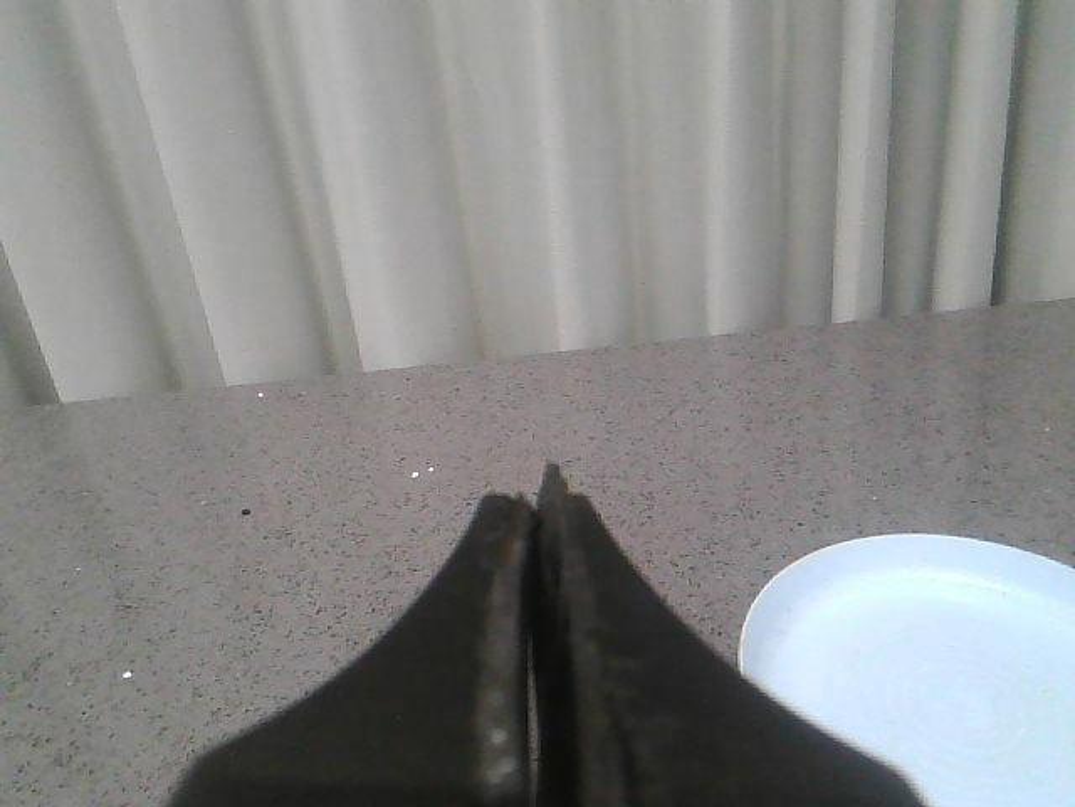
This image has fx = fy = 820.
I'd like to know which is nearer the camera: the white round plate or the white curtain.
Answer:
The white round plate
